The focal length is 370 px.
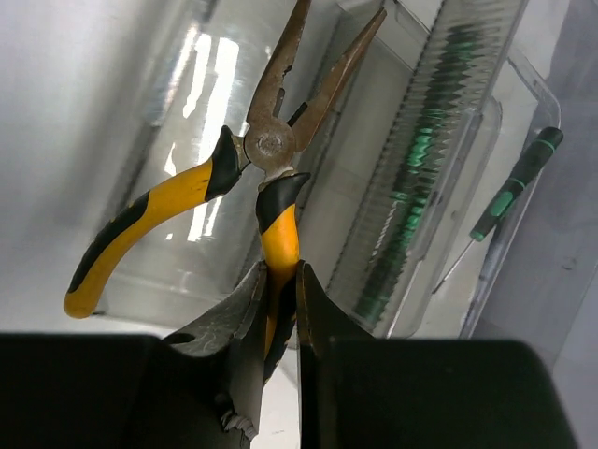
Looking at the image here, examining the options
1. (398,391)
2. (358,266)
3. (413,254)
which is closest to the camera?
(398,391)

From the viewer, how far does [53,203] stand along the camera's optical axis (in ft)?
0.73

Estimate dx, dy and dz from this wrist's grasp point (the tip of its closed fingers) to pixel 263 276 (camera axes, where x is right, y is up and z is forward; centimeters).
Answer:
(-0.6, 0.1, -2.4)

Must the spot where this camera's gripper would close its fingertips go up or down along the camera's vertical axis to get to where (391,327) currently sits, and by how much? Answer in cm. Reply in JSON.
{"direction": "down", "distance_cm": 2.9}

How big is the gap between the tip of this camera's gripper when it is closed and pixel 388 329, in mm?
59

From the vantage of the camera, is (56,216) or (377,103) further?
(377,103)

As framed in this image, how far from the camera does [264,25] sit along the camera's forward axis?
0.26m

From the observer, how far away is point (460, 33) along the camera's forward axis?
18.3 cm

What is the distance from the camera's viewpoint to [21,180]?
0.21m

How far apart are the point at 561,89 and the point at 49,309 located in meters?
0.56

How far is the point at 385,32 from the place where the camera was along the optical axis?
0.31m

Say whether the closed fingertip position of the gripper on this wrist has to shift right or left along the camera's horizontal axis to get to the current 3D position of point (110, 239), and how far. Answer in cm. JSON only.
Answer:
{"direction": "left", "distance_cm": 6.1}

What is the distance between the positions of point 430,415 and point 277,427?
1.274 ft

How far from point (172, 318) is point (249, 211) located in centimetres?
10.1

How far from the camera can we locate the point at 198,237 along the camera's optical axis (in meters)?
0.27

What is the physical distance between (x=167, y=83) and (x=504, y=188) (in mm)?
240

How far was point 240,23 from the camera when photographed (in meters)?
0.25

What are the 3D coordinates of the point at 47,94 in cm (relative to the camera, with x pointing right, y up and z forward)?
(-14.3, 7.7, 20.6)

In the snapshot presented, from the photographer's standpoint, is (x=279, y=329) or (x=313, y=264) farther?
(x=313, y=264)

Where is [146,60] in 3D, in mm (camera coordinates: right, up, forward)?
(-95, 106, 226)

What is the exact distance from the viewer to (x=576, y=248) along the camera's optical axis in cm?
38.2

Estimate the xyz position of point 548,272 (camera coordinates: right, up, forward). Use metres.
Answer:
(0.275, -0.047, 0.399)

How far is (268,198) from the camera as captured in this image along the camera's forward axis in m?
0.12

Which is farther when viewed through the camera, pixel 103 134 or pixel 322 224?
pixel 322 224

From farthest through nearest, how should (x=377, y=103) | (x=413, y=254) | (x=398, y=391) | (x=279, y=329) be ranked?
(x=377, y=103)
(x=413, y=254)
(x=279, y=329)
(x=398, y=391)

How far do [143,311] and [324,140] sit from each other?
0.20 metres

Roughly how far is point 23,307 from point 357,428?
268mm
